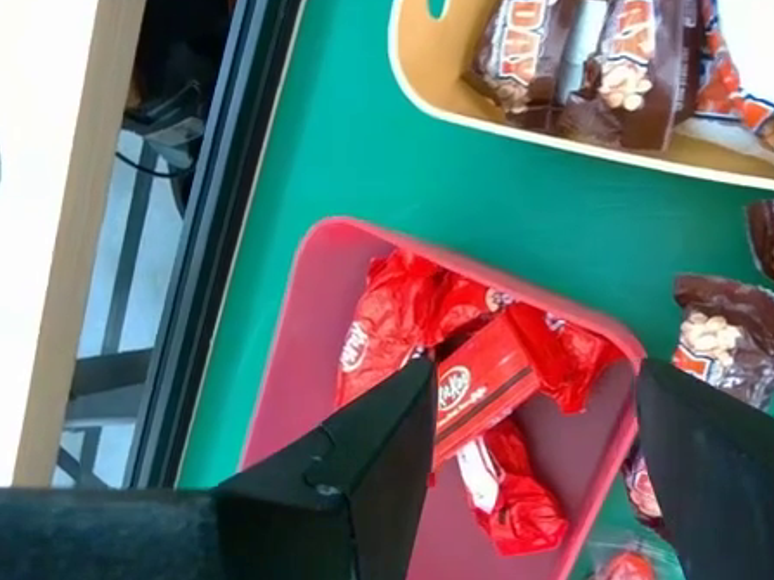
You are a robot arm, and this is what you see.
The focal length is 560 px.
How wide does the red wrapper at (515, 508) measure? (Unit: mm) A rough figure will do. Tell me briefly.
Around 28 millimetres across.
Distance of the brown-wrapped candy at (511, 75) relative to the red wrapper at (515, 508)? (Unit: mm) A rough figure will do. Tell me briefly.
roughly 165 millimetres
